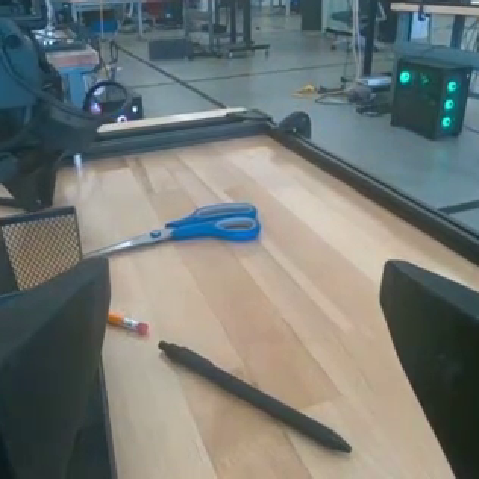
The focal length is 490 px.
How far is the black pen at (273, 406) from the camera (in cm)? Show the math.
Actual size ~ 14.7 cm
Endpoints: (159, 342), (350, 450)
Size in pixels = sqrt((350 - 159)**2 + (450 - 342)**2) = 219 px
Distance = focal length * actual size / size in pixels = 490 * 14.7 / 219 = 32.9 cm
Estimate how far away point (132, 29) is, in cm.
442.5
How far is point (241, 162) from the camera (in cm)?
72.2
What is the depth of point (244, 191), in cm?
62.7
